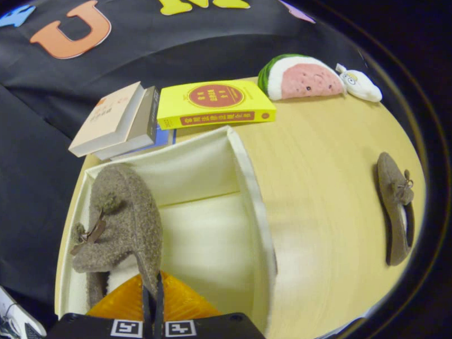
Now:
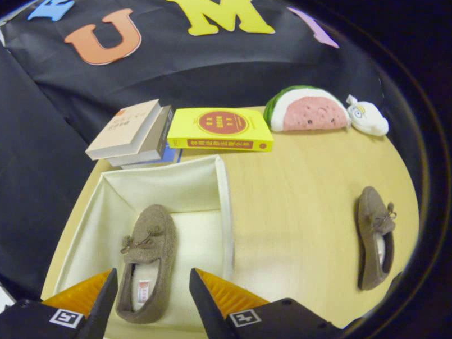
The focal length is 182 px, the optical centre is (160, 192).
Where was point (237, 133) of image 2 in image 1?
[234, 104]
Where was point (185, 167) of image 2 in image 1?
[188, 147]
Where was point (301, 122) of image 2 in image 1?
[300, 89]
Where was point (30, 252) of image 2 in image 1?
[37, 264]
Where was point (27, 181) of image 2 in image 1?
[18, 191]
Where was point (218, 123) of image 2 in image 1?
[211, 97]
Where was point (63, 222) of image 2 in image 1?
[63, 227]
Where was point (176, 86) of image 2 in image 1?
[156, 67]
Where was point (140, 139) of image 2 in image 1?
[127, 125]
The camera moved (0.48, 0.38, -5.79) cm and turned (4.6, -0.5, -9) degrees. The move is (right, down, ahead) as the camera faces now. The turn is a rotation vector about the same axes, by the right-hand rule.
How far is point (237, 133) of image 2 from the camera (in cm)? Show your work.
Same point in image 1: (234, 104)
Lens distortion: too large to triangulate
Depth ≈ 40.5 cm
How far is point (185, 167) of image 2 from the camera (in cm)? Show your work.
Same point in image 1: (188, 147)
Lens distortion: too large to triangulate
Depth ≈ 23.5 cm
